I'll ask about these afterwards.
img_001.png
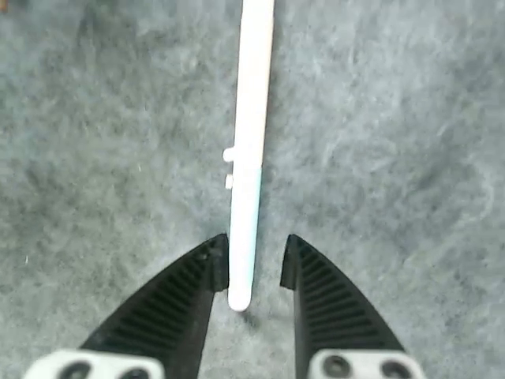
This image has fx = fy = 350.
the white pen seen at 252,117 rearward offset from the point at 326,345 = 2.4in.
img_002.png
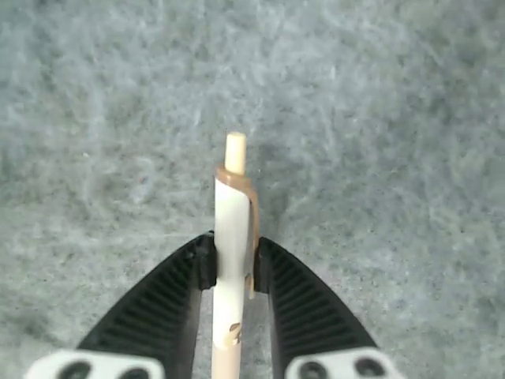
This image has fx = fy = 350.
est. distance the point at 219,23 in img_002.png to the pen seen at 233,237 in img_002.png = 2.7in.
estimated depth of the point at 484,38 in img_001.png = 5.6in.
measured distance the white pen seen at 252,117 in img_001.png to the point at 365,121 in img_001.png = 1.9in.
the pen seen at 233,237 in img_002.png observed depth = 4.7in.
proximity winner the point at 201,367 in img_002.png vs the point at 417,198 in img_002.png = The point at 417,198 in img_002.png.
